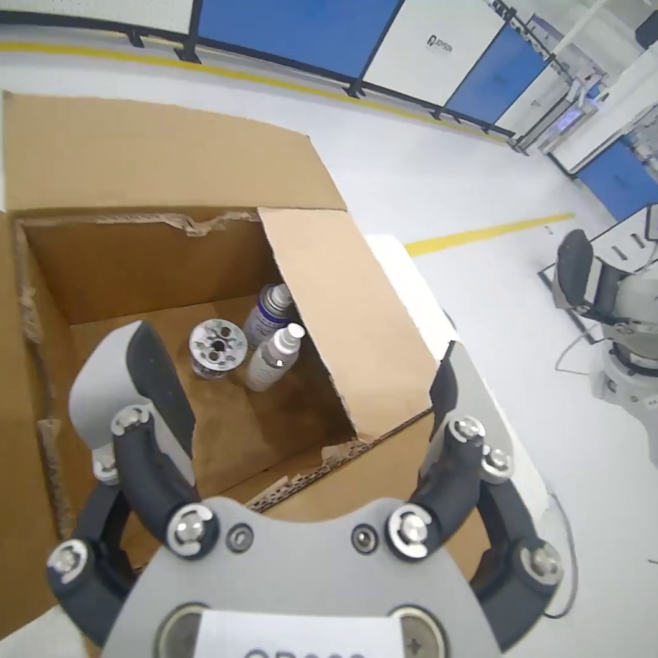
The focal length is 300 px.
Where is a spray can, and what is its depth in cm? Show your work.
Location: (275, 357)
Opposite edges: (262, 344), (287, 369)
Size in the image = sqrt((287 - 262)**2 + (369 - 344)**2) = 35 px
True size ~ 3.6 cm
Depth = focal length * true size / size in the image = 300 * 3.6 / 35 = 30.9 cm
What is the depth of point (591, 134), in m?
3.728
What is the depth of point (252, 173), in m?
0.288
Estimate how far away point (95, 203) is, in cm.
20.9
